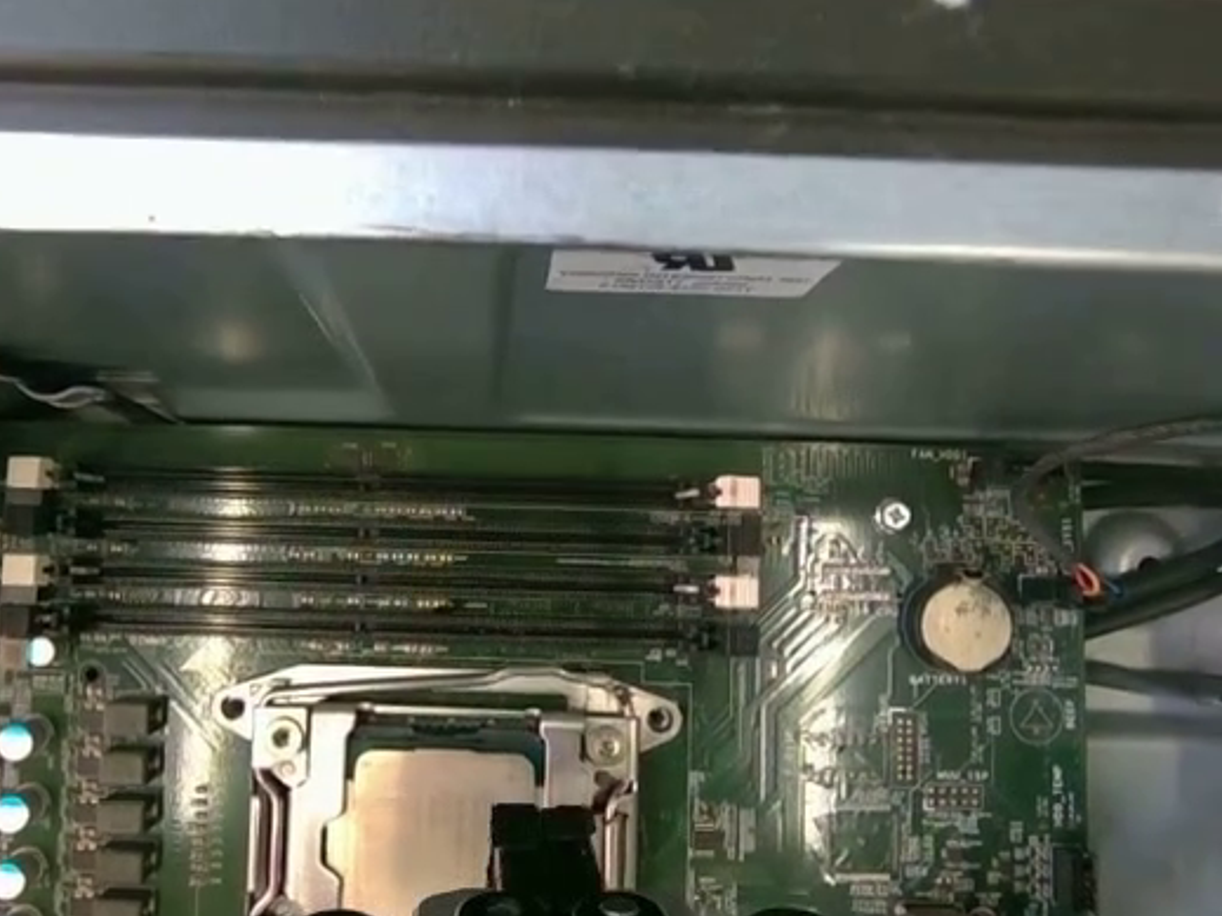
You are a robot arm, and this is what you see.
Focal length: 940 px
Measured from the camera, the coin battery at (x=961, y=615) is 20.2 centimetres away.
The true width of the coin battery at (x=961, y=615) is 2.3 centimetres.
The direct distance between the silvery cpu cover at (x=281, y=818) and the coin battery at (x=961, y=615) works out to 15.3 centimetres.
